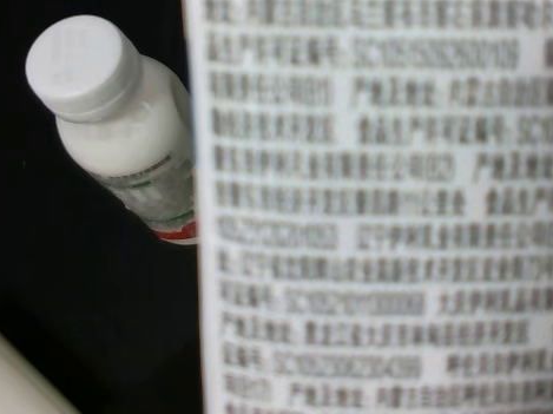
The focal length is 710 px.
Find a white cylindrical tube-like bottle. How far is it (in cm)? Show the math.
Location: (120, 106)
Endpoints: (37, 38), (191, 177)
Span in pixels = √((191 − 37)² + (177 − 38)²) = 207 px
Physical span ≈ 9.0 cm
Distance = focal length × physical span ÷ span in pixels = 710 × 9.0 ÷ 207 = 30.9 cm
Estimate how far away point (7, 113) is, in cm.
43.9
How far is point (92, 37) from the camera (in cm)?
28.1
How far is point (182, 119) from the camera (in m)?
0.321
